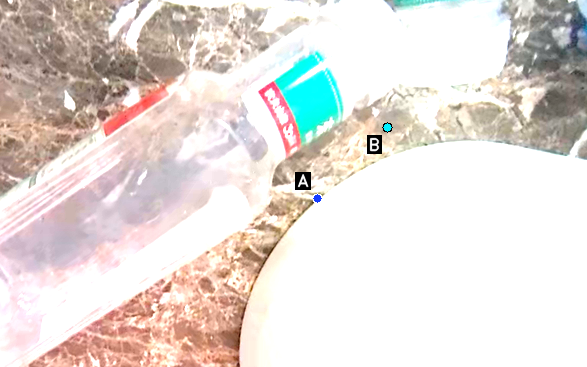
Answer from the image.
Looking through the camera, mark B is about 24.9cm away.
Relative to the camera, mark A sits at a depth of 24.8cm.
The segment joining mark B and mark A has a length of 4.7cm.
